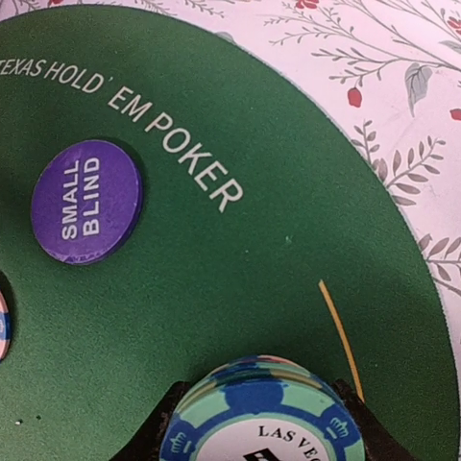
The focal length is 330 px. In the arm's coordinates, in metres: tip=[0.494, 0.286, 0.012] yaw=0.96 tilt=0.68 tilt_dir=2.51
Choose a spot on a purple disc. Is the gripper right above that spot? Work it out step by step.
Purple disc: pixel (88, 192)
Where the gripper would land: (260, 396)
Error right in the image ≈ -0.060 m
Error up in the image ≈ 0.068 m
Image right, in the arm's axes = (cos(yaw), sin(yaw)) = (cos(0.96), sin(0.96)) = (0.574, 0.819)
Image up, in the arm's axes = (-sin(yaw), cos(yaw)) = (-0.819, 0.574)
Move = error right · image right + error up · image up = -0.060 · (0.574, 0.819) + 0.068 · (-0.819, 0.574) = (-0.090, -0.010) m
Target = tip + move = (0.494, 0.286) + (-0.090, -0.010) = (0.404, 0.276) m
Distance to move = √((-0.090)² + (-0.010)²) = 0.091 m
Lined up (within 0.02 m)? 0.091 ≥ 0.02, so no
